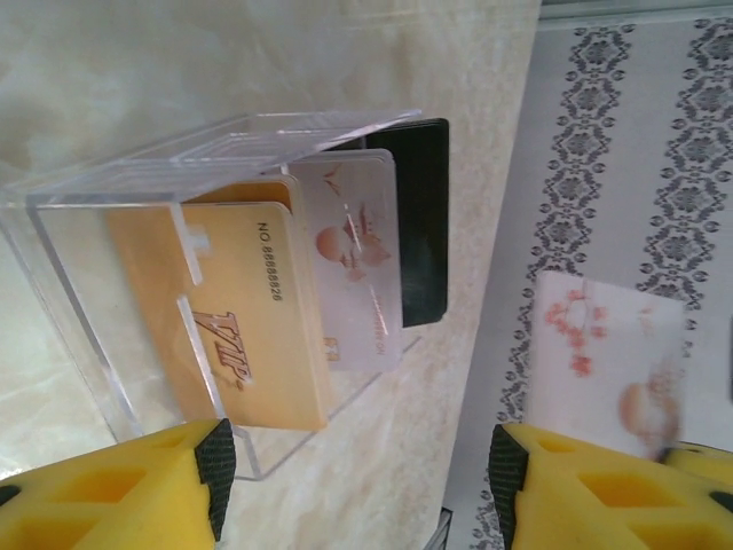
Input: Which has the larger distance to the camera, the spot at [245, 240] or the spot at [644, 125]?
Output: The spot at [644, 125] is further away.
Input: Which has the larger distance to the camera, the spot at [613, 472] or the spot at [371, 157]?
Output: The spot at [371, 157] is further away.
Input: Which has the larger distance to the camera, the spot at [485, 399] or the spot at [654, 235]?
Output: The spot at [485, 399] is further away.
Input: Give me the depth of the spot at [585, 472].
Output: That's 6.9 centimetres.
